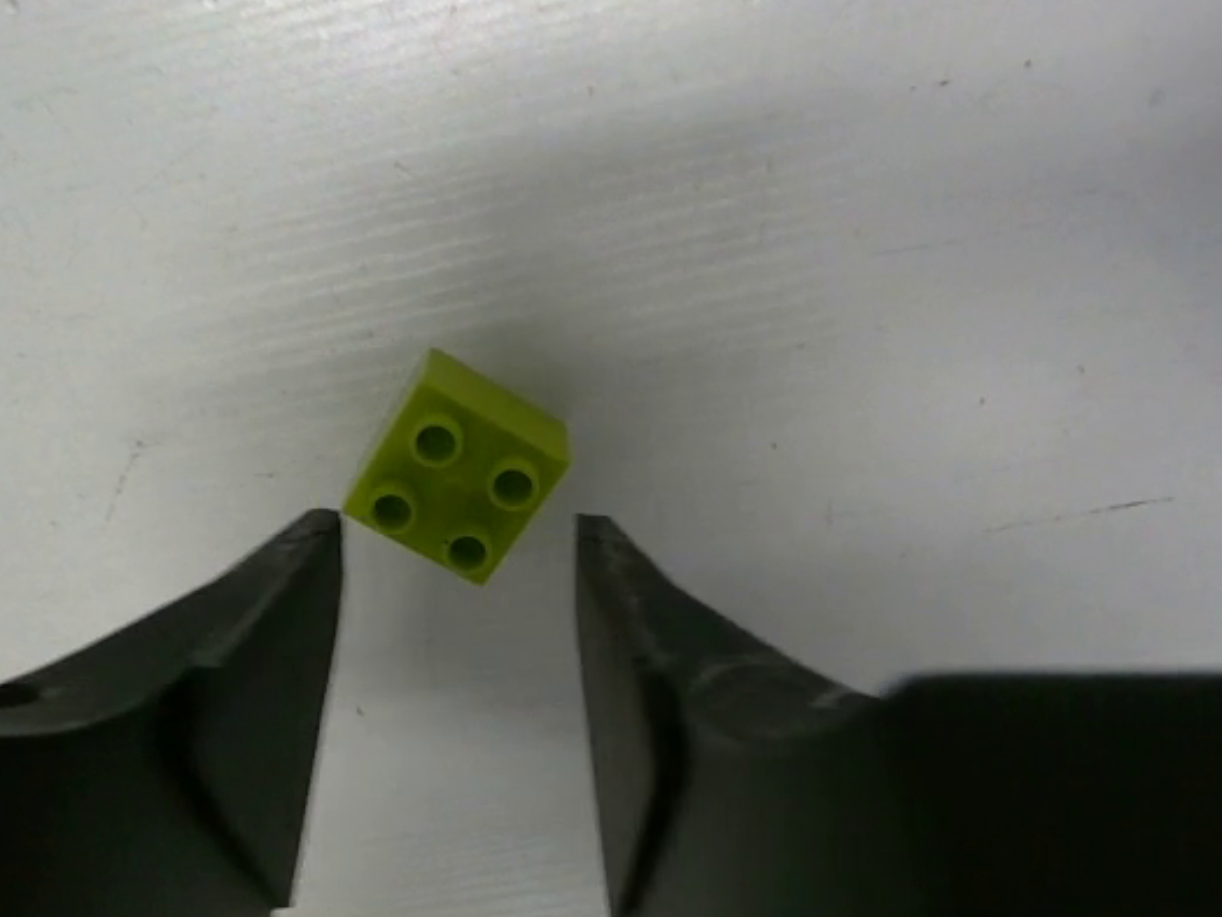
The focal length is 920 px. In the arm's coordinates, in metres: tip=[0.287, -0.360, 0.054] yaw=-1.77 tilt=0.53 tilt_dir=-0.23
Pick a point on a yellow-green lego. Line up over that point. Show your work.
Yellow-green lego: pixel (467, 458)
Going straight down, the gripper lands at: (458, 485)
Gap right in the image ≈ 0.002 m
Gap up in the image ≈ 0.005 m
Image right, in the arm's axes = (cos(yaw), sin(yaw)) = (cos(-1.77), sin(-1.77)) = (-0.198, -0.980)
Image up, in the arm's axes = (-sin(yaw), cos(yaw)) = (0.980, -0.198)
Move = gap right * image right + gap up * image up = 0.002 * (-0.198, -0.980) + 0.005 * (0.980, -0.198) = (0.005, -0.003) m
Goal = tip + move = (0.287, -0.360) + (0.005, -0.003) = (0.292, -0.363) m
Distance to move = sqrt(0.005^2 + (-0.003)^2) = 0.006 m
Lined up to begin with (within 0.02 m)? 0.006 < 0.02, so yes
